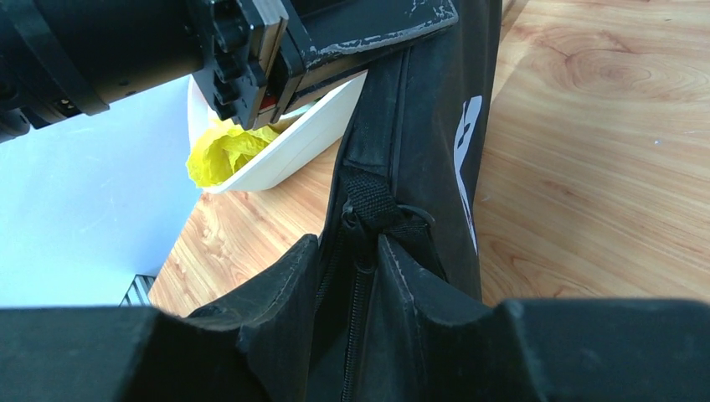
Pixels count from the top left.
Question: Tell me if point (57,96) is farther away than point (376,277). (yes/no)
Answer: no

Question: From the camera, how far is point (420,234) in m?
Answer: ~0.137 m

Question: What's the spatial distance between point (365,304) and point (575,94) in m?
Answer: ~0.273 m

